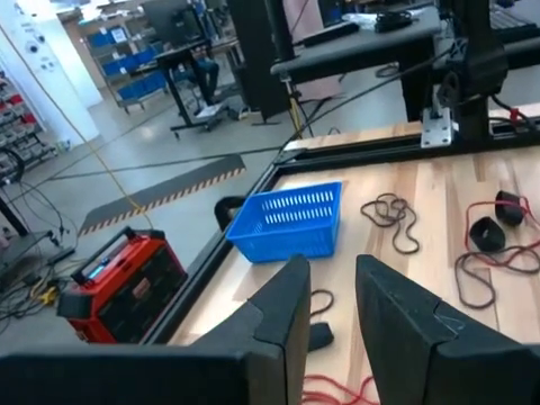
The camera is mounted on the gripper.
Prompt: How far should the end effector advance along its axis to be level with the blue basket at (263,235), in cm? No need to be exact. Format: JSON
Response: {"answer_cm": 34}

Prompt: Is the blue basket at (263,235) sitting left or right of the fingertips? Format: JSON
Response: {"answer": "left"}

